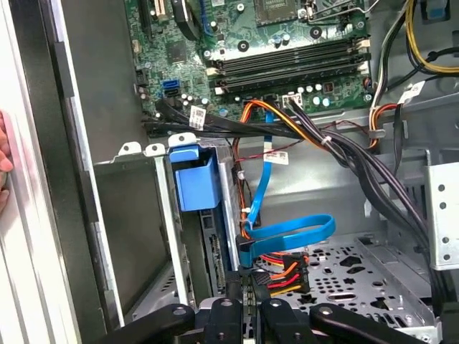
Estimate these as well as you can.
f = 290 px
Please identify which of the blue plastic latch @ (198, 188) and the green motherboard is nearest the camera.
The blue plastic latch is closest.
